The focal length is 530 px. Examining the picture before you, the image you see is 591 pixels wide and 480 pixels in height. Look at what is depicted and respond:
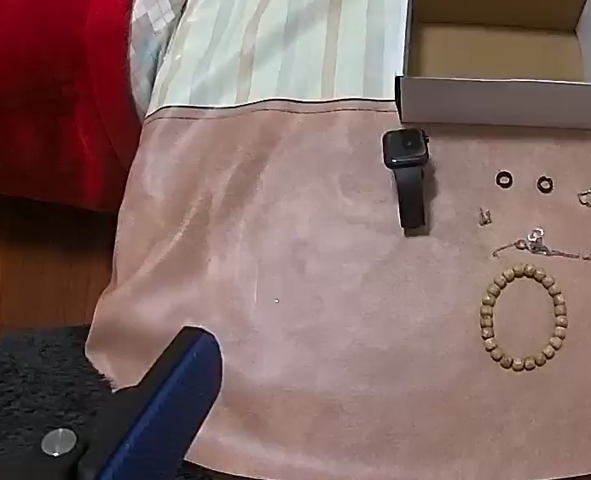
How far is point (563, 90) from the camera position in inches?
14.00

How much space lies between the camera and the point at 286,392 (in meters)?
0.392

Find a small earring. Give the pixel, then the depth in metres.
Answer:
(485, 214), 0.398 metres

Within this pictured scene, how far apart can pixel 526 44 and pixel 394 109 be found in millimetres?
150

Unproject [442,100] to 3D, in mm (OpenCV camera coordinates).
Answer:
(116, -113, 398)

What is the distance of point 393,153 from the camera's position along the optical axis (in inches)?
15.25

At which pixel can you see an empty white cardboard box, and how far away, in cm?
[506,103], 38.8 cm

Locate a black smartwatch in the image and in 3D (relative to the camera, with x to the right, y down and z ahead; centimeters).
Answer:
(408, 171), at (8.4, -5.1, 38.0)

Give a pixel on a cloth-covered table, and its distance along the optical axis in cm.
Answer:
[293, 282], 41.8 cm

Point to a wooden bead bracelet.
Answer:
(524, 318)

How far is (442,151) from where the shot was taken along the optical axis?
1.400 feet

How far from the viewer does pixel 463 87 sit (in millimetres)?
378

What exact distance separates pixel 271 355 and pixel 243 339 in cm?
2.6

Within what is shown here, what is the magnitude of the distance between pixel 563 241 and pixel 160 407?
0.373m

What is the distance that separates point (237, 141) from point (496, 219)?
237 millimetres

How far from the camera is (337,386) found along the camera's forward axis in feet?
1.266

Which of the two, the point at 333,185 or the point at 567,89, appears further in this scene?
the point at 333,185

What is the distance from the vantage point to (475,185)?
0.411 metres

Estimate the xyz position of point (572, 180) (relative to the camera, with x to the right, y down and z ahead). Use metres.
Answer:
(0.231, -0.048, 0.394)

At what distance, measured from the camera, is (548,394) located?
0.348 metres

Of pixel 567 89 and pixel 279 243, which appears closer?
pixel 567 89

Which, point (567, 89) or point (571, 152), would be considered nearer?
point (567, 89)
